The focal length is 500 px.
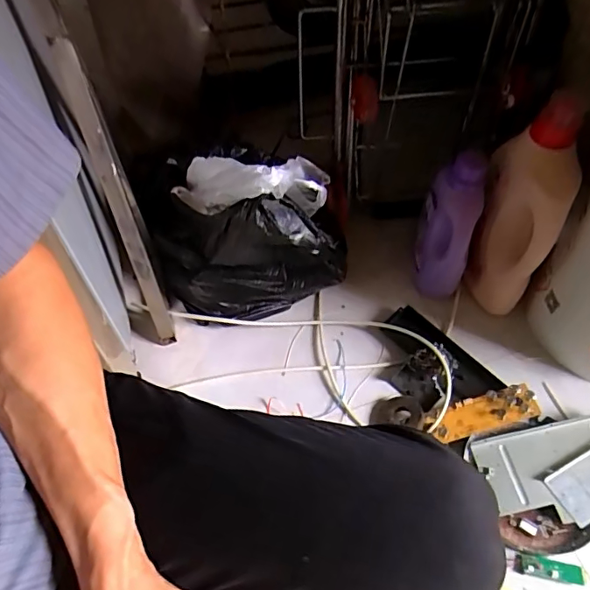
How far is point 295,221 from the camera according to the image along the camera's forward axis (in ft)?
2.745

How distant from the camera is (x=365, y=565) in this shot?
12.97 inches

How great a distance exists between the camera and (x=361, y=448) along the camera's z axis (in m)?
0.367

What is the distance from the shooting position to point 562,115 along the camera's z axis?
701 mm

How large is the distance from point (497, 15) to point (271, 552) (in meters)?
0.845

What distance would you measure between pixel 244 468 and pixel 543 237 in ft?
2.092

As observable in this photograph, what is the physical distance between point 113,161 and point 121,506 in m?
0.478

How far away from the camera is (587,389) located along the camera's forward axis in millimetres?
834

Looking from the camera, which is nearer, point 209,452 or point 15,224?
point 15,224

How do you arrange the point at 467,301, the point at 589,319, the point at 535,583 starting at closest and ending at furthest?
the point at 535,583 < the point at 589,319 < the point at 467,301

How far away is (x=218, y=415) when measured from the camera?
392mm

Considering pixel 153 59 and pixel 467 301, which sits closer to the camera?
pixel 153 59

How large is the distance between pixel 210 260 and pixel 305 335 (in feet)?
0.724

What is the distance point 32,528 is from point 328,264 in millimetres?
584

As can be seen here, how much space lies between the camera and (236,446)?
0.365 metres

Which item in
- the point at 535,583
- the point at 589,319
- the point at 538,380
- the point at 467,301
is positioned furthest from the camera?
the point at 467,301

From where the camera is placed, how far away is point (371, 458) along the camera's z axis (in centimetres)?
35.8

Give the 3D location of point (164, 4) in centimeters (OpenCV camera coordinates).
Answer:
(-20.2, -44.7, 76.6)

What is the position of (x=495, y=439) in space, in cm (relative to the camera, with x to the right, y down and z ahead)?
(30.8, 22.2, 76.3)

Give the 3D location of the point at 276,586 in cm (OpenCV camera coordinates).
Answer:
(-1.3, 20.2, 34.4)

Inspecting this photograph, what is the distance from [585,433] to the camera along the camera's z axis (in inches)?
29.45

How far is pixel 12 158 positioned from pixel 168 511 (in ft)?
0.823

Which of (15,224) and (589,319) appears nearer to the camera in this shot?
(15,224)
